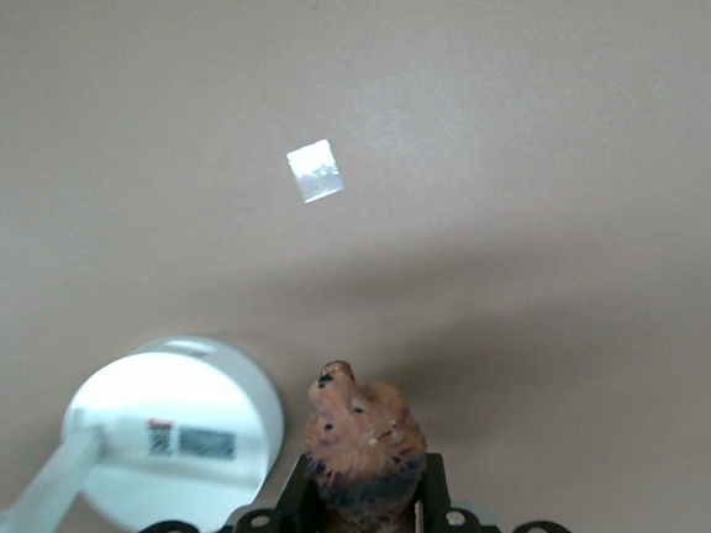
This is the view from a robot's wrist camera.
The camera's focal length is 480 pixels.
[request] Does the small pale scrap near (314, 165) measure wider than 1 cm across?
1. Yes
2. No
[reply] 1.
